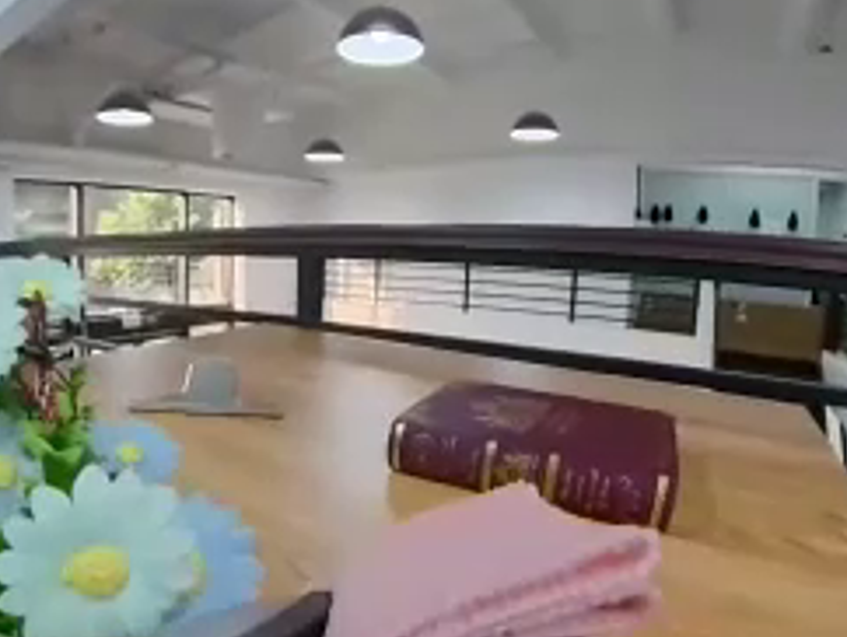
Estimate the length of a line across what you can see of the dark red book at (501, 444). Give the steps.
Real span ≈ 22.2 cm
Edge pixels: (393, 426), (679, 474)
Span in pixels = sqrt((679 - 393)^2 + (474 - 426)^2) = 290 px
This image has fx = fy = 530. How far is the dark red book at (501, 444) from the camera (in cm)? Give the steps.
Depth = focal length * real span / span in pixels = 530 * 22.2 / 290 = 40.6 cm
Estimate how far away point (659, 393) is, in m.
0.680
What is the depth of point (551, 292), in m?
5.718
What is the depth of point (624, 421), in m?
0.430
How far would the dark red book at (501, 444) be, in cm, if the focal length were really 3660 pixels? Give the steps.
Depth = focal length * real span / span in pixels = 3660 * 22.2 / 290 = 280.2 cm
